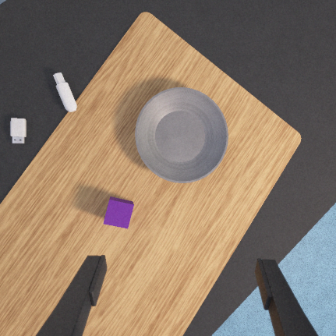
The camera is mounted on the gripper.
distance from the plate at <182, 135> to pixel <72, 72> is roughly nineteen centimetres
The plug at <64, 93> and the cube at <118, 212> are nineteen centimetres apart.
Taking depth into account, pixel <120, 288> and pixel <165, 198> are sixteen centimetres apart.
The actual distance between pixel <268, 224> and pixel <200, 88> is close to twenty-six centimetres.
The plate at <182, 135> appears at a camera distance of forty-five centimetres.
The cube at <118, 212> has a depth from the camera of forty-one centimetres.
The direct distance between pixel <47, 66> and pixel <236, 306> works out to forty-nine centimetres.
Of the plug at <64, 93> and pixel <268, 224>, the lower depth value goes to the plug at <64, 93>.
